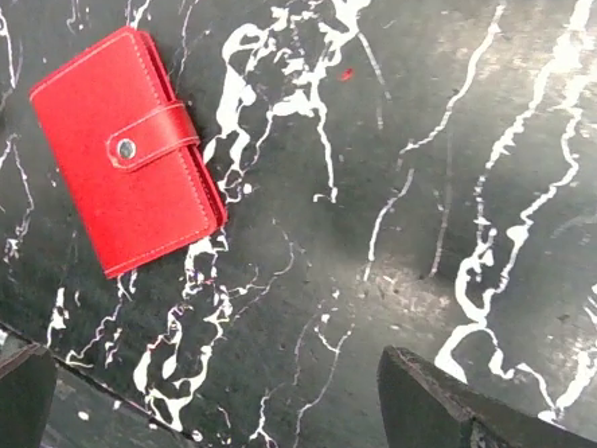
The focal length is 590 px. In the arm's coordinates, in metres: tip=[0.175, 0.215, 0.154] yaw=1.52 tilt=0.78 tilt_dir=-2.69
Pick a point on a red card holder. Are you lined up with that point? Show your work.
Red card holder: at (117, 125)
Where the gripper would land, going straight down: (350, 270)
Gap right in the image ≈ -0.110 m
Gap up in the image ≈ 0.067 m
Image right, in the arm's axes = (cos(yaw), sin(yaw)) = (cos(1.52), sin(1.52)) = (0.051, 0.999)
Image up, in the arm's axes = (-sin(yaw), cos(yaw)) = (-0.999, 0.051)
Move = gap right × image right + gap up × image up = -0.110 × (0.051, 0.999) + 0.067 × (-0.999, 0.051) = (-0.073, -0.106) m
Target = tip + move = (0.175, 0.215) + (-0.073, -0.106) = (0.102, 0.109) m
Length of the move = √((-0.073)² + (-0.106)²) = 0.129 m
Lined up (within 0.02 m)? 0.129 ≥ 0.02, so no
